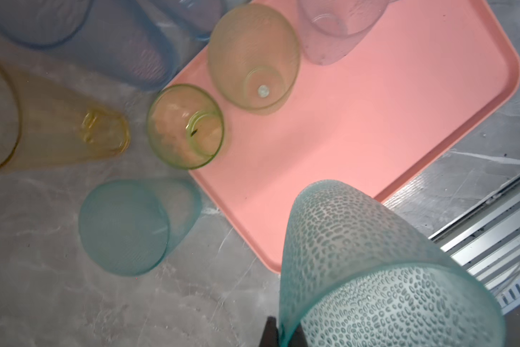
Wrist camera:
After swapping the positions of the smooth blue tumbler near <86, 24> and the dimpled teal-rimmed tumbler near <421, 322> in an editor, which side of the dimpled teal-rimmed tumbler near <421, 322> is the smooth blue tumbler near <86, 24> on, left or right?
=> right
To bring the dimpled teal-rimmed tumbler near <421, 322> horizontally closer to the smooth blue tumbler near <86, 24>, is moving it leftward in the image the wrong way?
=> no
